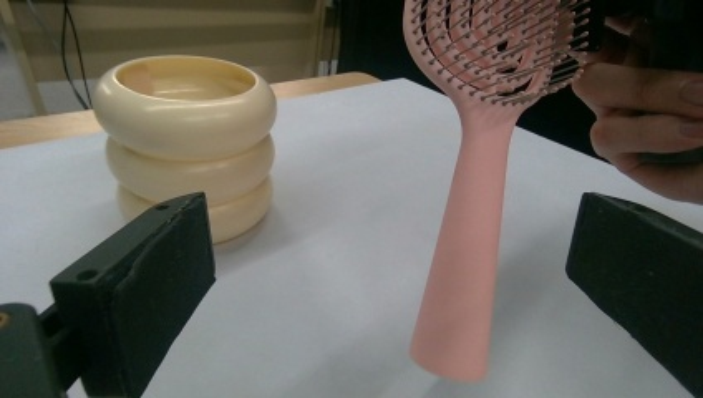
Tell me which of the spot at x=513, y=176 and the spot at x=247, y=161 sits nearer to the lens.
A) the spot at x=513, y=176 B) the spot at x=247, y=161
B)

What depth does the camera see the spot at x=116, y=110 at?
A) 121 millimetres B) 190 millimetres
B)

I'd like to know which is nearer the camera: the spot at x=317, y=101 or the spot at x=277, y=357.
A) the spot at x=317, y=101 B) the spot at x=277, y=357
B)

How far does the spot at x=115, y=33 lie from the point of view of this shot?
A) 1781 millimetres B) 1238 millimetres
B)

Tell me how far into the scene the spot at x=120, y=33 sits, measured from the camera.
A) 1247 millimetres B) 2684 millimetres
A)

